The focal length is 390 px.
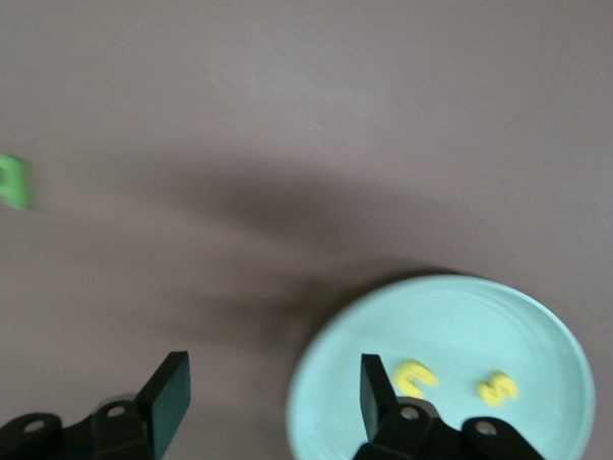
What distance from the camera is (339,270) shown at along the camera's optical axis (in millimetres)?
262

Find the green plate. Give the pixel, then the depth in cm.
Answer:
(453, 319), 26.2 cm

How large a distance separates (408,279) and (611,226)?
0.449ft

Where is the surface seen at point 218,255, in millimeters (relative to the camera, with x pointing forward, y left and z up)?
(260, 58, -17)

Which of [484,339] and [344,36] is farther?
[484,339]

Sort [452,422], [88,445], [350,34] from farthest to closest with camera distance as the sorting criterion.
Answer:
[452,422], [350,34], [88,445]

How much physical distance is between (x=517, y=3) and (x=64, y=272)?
12.98 inches

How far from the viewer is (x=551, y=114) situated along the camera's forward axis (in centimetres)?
24.1

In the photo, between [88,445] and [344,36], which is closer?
[88,445]

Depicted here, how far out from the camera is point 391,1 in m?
0.227

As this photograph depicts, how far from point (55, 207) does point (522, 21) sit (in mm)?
310

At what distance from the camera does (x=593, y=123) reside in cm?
24.2

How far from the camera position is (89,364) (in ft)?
0.908

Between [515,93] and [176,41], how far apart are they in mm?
207

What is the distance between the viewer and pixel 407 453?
0.090 m

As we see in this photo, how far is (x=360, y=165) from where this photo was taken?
0.810ft

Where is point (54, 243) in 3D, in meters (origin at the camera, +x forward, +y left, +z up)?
(0.257, 0.167, -0.009)

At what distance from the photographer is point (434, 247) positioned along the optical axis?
0.259 meters
